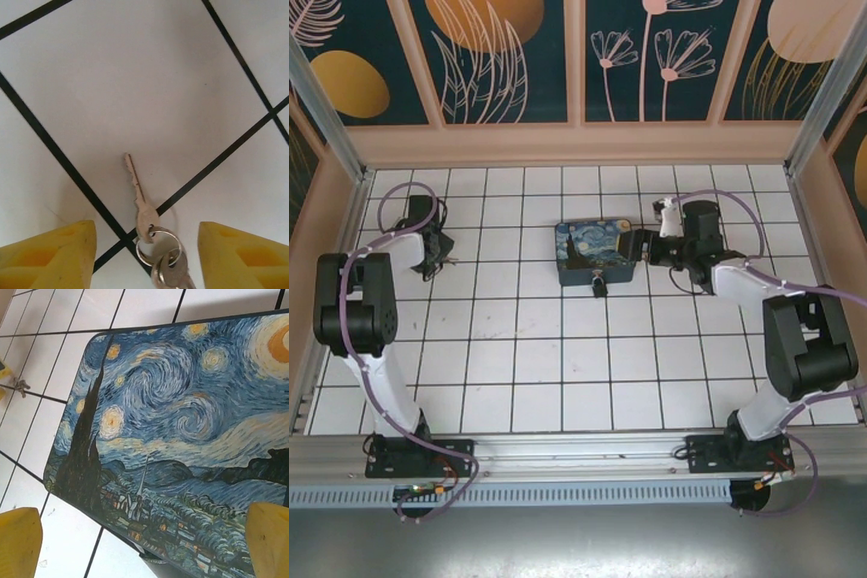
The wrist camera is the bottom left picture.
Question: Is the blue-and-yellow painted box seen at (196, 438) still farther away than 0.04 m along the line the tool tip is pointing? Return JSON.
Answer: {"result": true}

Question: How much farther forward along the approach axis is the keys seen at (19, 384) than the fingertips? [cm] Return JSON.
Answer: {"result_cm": 38.7}

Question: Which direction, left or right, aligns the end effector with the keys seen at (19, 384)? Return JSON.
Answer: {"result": "left"}

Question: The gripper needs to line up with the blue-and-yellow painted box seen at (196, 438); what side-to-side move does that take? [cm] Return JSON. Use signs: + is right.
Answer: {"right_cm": 2.8}

